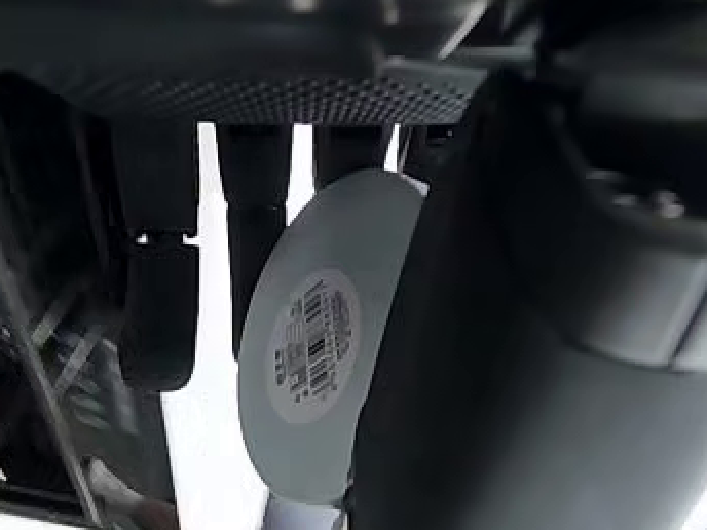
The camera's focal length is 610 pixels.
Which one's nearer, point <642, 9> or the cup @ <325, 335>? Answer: Point <642, 9>.
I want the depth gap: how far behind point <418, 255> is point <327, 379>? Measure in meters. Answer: Approximately 0.043 m.
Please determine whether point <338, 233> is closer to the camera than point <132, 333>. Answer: Yes.
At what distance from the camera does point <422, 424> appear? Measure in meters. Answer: Approximately 0.055 m.
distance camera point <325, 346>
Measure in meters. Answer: Approximately 0.103 m.
